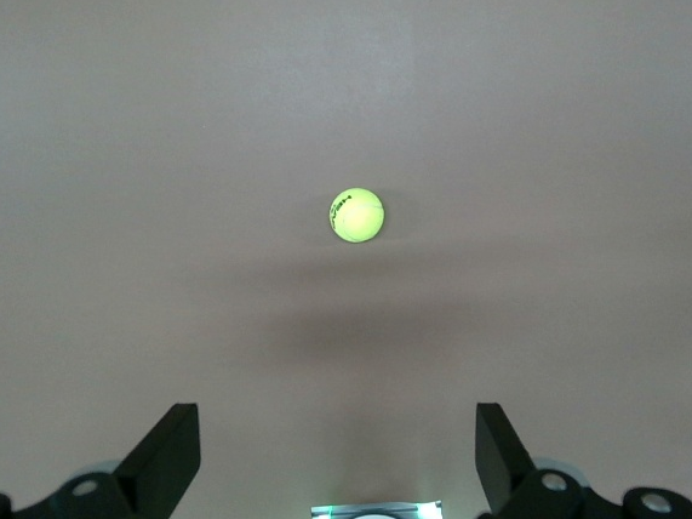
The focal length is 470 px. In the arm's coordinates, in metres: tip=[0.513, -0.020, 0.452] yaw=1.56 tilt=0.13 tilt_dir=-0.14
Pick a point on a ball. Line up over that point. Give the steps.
Ball: at (358, 209)
Where the gripper would land: (365, 212)
Gap right in the picture ≈ -0.008 m
Gap up in the picture ≈ 0.004 m
Picture right, in the arm's axes = (cos(yaw), sin(yaw)) = (cos(1.56), sin(1.56)) = (0.011, 1.000)
Picture up, in the arm's axes = (-sin(yaw), cos(yaw)) = (-1.000, 0.011)
Move = gap right × picture right + gap up × picture up = -0.008 × (0.011, 1.000) + 0.004 × (-1.000, 0.011) = (-0.004, -0.008) m
Goal = tip + move = (0.513, -0.020) + (-0.004, -0.008) = (0.509, -0.028) m
Length of the move = √((-0.004)² + (-0.008)²) = 0.009 m
Lined up before the move (within 0.02 m)? 0.009 < 0.02, so yes
